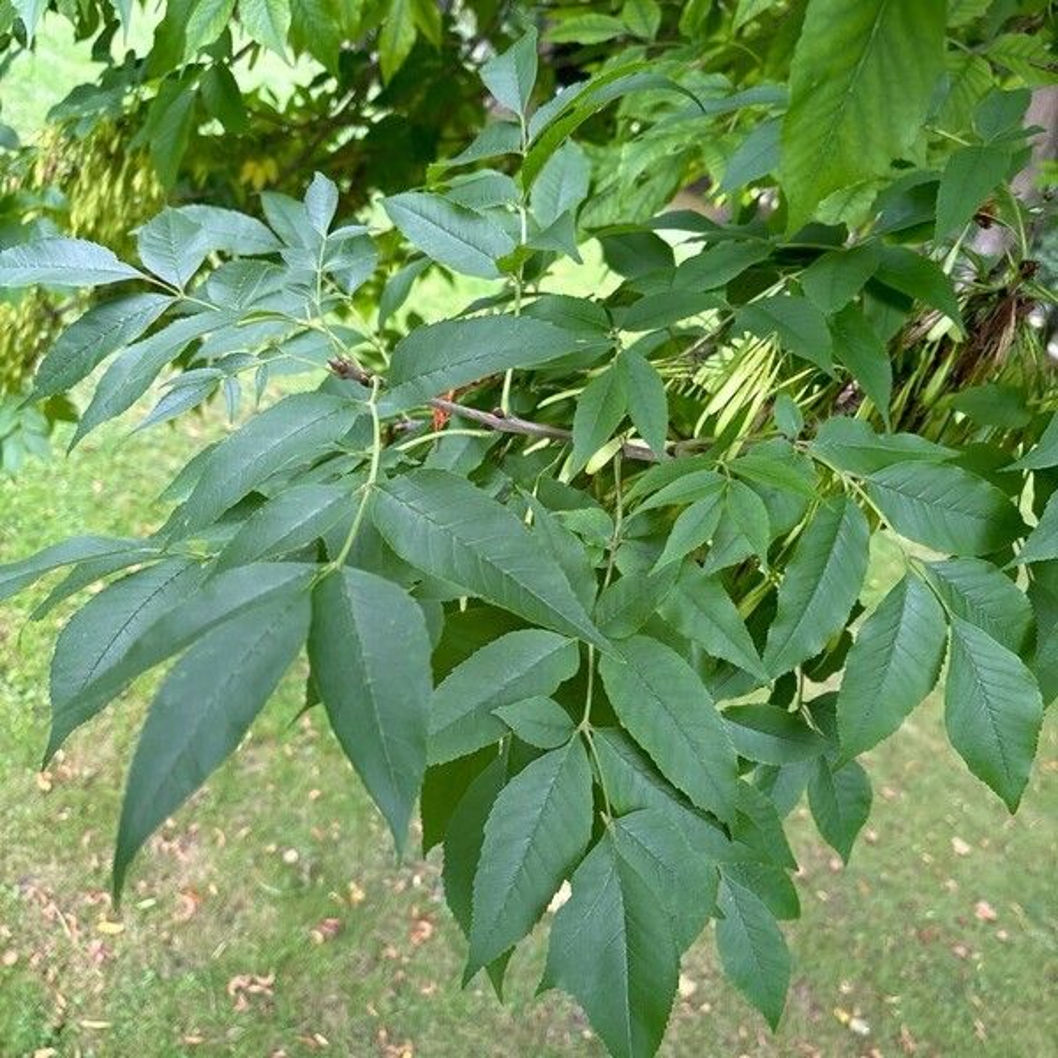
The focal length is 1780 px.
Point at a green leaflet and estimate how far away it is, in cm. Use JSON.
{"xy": [205, 715], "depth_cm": 52.3}
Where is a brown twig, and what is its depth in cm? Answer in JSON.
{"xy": [505, 418], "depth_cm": 78.5}
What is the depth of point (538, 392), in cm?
87.8
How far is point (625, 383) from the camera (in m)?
0.776
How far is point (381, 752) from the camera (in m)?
0.534
